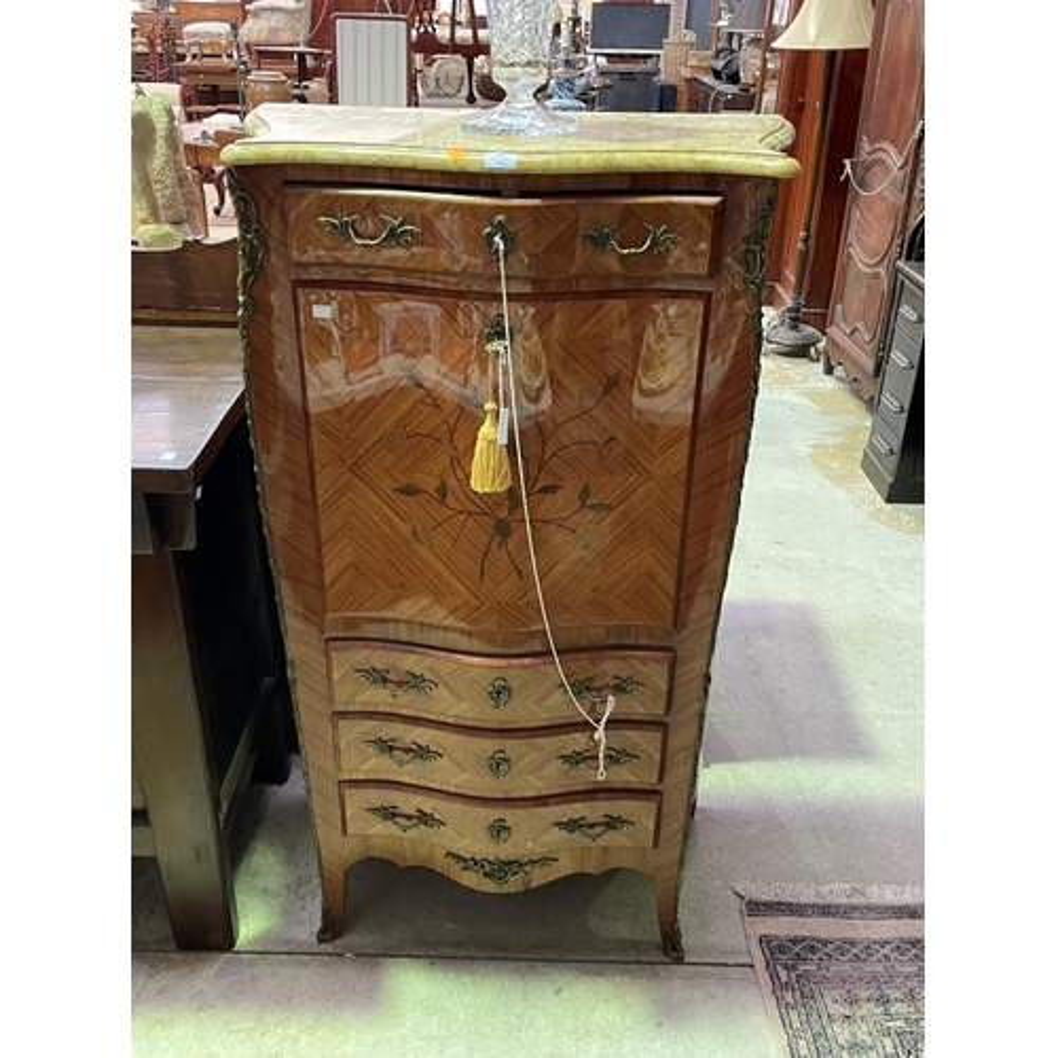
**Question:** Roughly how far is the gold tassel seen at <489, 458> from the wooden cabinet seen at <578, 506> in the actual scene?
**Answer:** My estimate is 0.6 feet.

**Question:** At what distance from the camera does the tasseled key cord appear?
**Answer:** 6.8 feet from the camera.

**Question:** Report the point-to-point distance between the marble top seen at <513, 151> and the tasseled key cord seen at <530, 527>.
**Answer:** 1.7 feet

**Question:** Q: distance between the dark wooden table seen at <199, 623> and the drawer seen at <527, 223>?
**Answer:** Around 3.1 feet.

